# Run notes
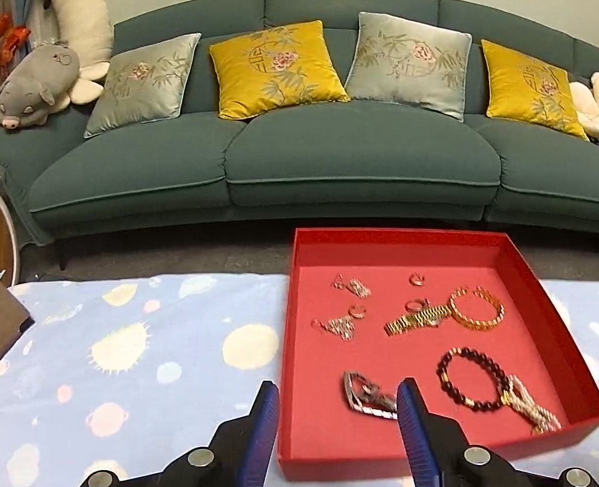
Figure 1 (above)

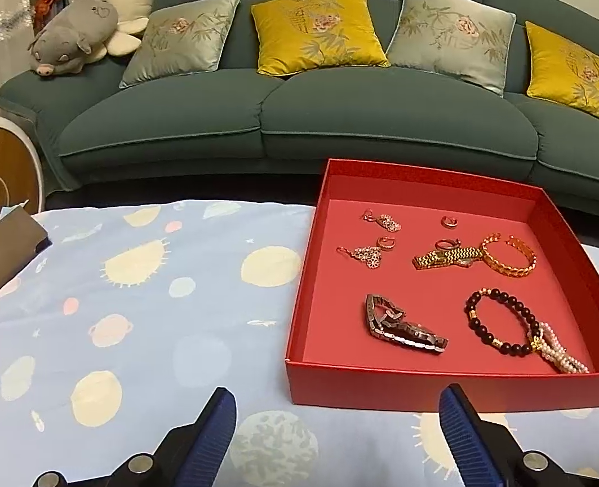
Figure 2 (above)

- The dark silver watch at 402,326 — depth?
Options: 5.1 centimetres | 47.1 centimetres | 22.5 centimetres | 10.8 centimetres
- 22.5 centimetres
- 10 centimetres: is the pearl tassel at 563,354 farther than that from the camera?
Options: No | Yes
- Yes
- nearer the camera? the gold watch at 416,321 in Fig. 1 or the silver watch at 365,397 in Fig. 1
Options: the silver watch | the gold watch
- the silver watch
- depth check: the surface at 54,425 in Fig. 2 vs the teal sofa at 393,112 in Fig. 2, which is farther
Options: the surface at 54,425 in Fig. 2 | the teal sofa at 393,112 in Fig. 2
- the teal sofa at 393,112 in Fig. 2
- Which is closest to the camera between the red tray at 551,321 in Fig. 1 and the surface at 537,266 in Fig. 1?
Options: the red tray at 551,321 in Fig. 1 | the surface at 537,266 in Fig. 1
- the red tray at 551,321 in Fig. 1
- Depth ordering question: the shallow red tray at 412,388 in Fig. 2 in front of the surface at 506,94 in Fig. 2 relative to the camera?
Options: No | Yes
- Yes
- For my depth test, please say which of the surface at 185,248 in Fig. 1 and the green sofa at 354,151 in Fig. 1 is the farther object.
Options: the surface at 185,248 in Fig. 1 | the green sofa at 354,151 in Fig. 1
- the surface at 185,248 in Fig. 1
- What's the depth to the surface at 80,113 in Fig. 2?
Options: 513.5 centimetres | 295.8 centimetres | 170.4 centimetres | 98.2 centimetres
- 98.2 centimetres
